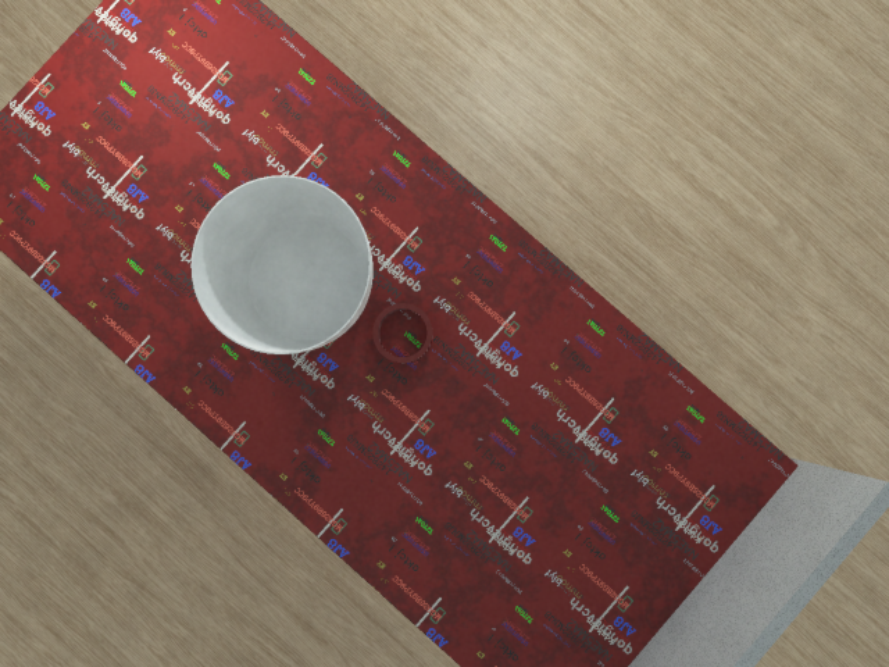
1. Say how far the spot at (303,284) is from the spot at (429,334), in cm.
21.8 centimetres
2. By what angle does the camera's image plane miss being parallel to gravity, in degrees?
87 degrees
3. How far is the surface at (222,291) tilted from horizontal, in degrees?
82 degrees
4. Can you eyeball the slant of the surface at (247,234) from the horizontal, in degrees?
80 degrees
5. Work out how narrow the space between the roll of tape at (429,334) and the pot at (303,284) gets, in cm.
2.6 centimetres
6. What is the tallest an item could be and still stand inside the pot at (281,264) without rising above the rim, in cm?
18.0 centimetres
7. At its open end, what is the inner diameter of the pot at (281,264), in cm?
23.7 centimetres
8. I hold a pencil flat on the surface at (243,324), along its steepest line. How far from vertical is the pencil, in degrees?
9 degrees
